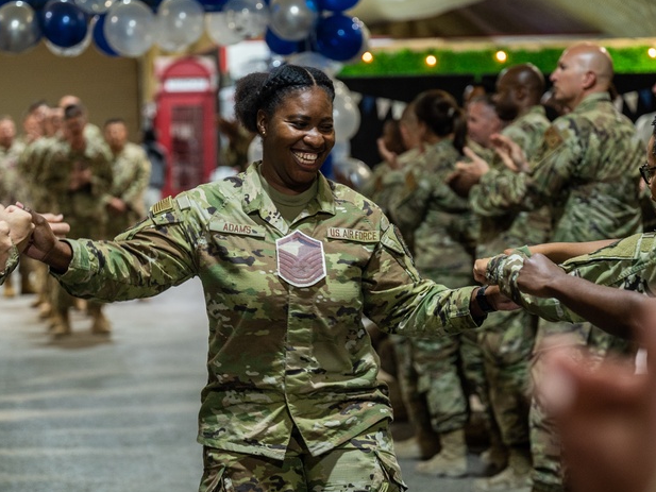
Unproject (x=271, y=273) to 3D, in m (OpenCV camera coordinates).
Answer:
(-0.15, 0.07, 3.00)

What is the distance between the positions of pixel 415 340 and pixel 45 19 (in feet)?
13.8

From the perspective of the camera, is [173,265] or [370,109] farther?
[370,109]

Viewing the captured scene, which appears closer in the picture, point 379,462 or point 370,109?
point 379,462

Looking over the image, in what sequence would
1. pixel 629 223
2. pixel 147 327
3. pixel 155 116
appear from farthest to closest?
pixel 155 116 → pixel 147 327 → pixel 629 223

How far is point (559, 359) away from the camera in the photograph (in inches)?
40.6

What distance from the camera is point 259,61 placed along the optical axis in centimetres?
1239

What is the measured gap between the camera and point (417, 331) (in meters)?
3.09

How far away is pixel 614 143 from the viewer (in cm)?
498

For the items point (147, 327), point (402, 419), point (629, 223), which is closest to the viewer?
point (629, 223)

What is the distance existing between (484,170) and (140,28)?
4144mm

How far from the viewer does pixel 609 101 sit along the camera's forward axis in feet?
17.0

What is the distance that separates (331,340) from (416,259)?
338cm

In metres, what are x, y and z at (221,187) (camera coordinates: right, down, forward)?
(-0.29, -0.16, 3.15)

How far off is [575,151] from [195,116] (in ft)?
49.4

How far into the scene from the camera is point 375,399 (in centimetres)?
308

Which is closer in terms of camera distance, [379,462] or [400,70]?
[379,462]

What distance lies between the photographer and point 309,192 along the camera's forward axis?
318 centimetres

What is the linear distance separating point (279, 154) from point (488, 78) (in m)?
9.50

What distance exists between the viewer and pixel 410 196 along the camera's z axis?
6.27m

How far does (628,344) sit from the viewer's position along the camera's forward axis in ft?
15.1

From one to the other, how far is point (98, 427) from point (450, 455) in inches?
92.8

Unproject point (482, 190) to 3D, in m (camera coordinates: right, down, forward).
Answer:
(0.72, -0.26, 5.40)
